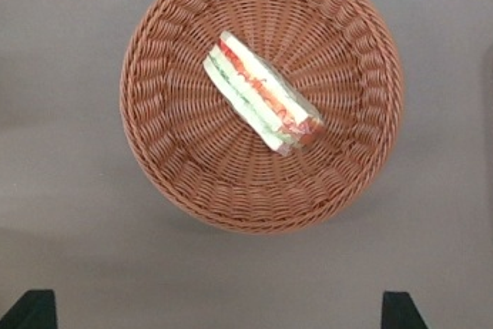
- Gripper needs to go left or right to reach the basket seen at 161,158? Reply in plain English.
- To grasp the basket seen at 161,158, the jaws have to slide left.
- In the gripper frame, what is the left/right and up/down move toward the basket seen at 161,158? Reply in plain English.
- The alignment correction needed for the basket seen at 161,158 in the gripper's own frame is 3.8 in left and 2.3 in down.
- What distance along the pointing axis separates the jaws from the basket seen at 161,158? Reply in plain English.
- The forward distance from the fingertips along the gripper's pointing direction to the basket seen at 161,158 is 17.1 in.
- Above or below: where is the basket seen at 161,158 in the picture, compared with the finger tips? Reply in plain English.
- The basket seen at 161,158 appears above the finger tips in the picture.
